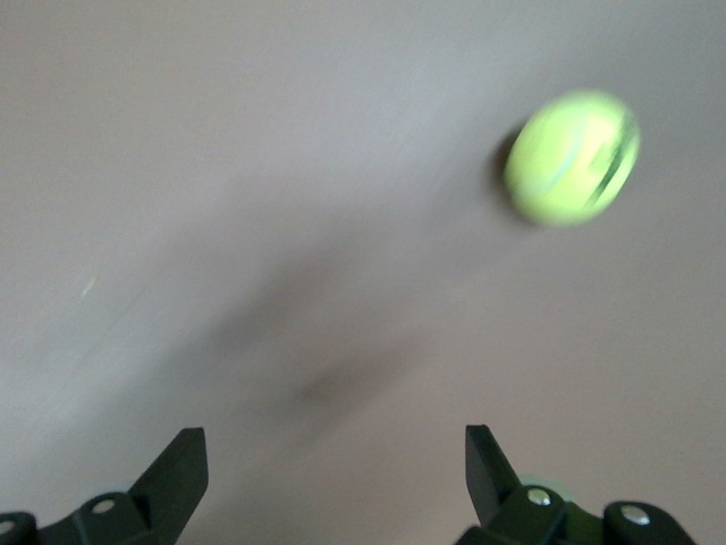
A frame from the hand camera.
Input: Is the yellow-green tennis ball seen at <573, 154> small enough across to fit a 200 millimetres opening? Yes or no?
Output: Yes
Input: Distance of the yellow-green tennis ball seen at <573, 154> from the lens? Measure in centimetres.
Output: 23.7 centimetres
